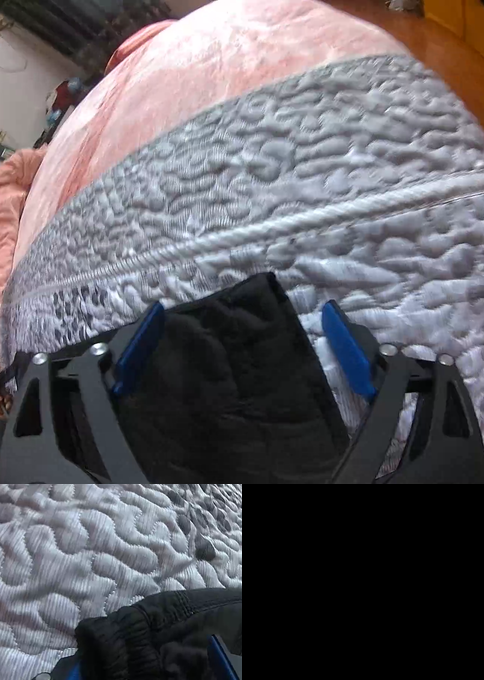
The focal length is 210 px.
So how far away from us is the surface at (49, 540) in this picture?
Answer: 11.9cm
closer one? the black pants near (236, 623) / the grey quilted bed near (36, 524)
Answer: the grey quilted bed
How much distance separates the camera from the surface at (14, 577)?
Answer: 10.5cm
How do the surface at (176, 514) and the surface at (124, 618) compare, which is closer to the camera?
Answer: the surface at (124, 618)
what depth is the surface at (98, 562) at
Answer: 12.8cm
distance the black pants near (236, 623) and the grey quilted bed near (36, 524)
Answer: 16.4cm
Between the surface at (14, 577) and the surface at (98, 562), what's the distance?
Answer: 5.2cm
